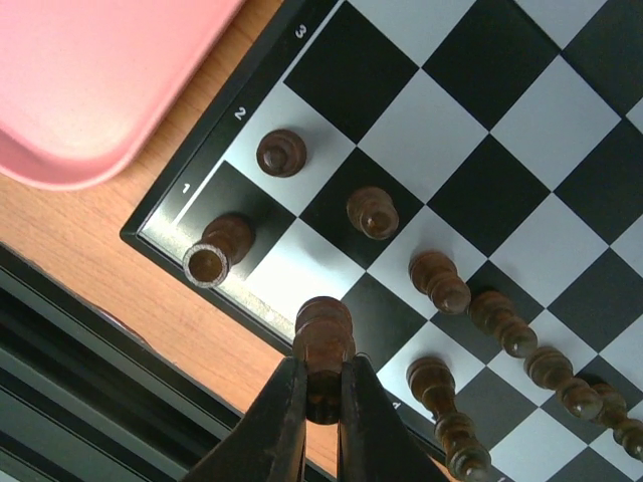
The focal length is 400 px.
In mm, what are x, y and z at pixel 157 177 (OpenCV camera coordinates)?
(-57, -22, 135)

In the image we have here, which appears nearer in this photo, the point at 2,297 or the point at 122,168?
the point at 122,168

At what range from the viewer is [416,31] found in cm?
12.3

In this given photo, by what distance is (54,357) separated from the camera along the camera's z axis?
18.2 centimetres

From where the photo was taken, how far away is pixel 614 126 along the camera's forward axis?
0.432 ft

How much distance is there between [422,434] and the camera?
0.164 meters

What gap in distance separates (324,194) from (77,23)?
4.02 inches

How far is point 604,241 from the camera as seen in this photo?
5.60 inches

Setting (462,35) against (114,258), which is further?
(114,258)

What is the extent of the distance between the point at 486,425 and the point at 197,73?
179mm

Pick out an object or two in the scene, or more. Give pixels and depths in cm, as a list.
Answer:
- small black-and-pale-grey chessboard [422,131]: 13.1 cm

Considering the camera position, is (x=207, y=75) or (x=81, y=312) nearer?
(x=207, y=75)

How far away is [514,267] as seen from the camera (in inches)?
5.67

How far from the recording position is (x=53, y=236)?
0.507ft

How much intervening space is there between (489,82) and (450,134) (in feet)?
0.066

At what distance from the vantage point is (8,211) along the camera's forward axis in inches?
5.96

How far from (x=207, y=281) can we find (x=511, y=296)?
110mm

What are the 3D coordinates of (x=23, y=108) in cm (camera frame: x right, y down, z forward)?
(-10.7, -4.7, 14.0)
